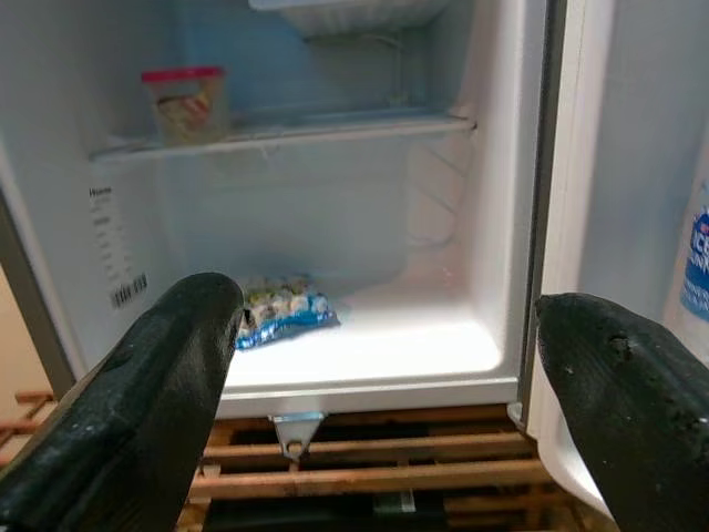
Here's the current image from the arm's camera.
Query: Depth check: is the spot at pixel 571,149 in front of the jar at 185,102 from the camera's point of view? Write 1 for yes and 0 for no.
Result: 1
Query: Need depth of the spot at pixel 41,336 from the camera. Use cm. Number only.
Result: 36.9
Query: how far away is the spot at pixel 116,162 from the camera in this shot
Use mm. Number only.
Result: 443
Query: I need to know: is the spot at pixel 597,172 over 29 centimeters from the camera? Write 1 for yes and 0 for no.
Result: 0
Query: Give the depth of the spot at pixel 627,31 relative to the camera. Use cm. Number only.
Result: 16.3
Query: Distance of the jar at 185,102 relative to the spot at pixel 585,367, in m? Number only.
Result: 0.418
